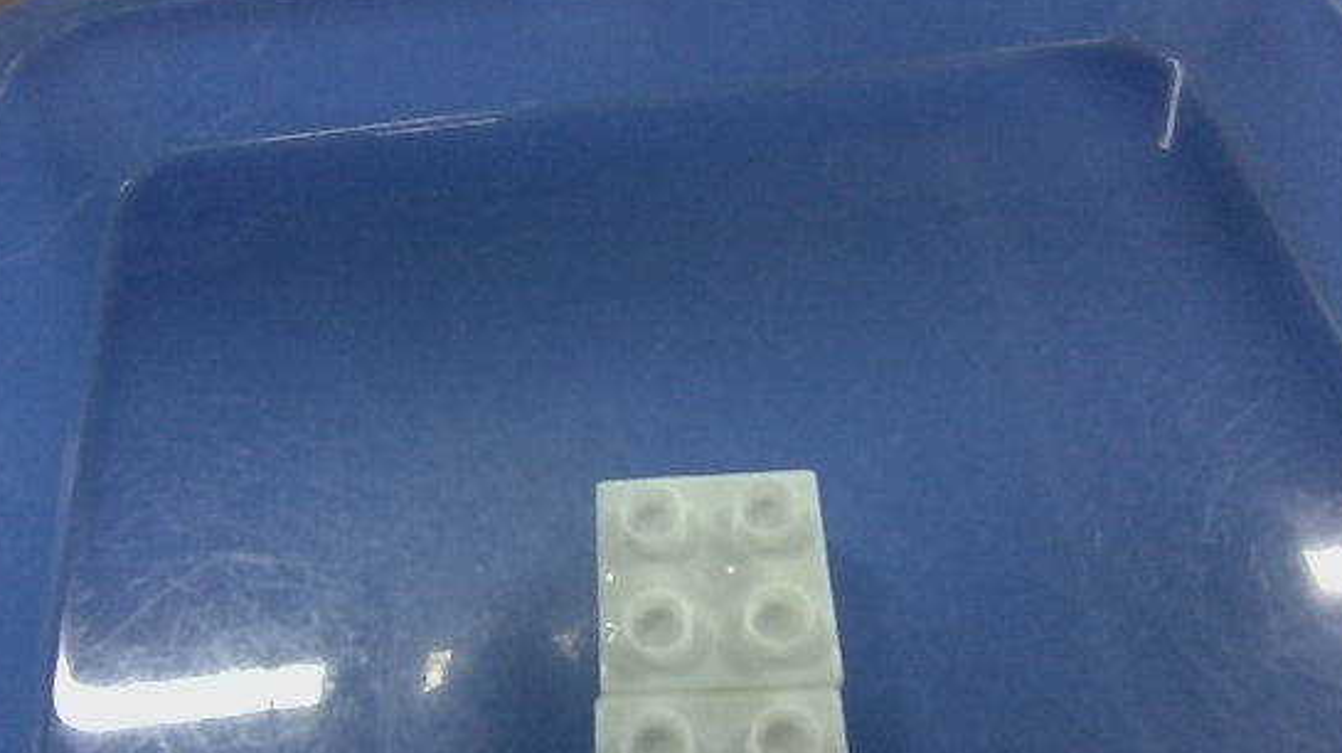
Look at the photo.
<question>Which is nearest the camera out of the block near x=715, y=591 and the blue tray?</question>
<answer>block</answer>
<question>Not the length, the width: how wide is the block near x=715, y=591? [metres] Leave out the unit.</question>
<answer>0.031</answer>
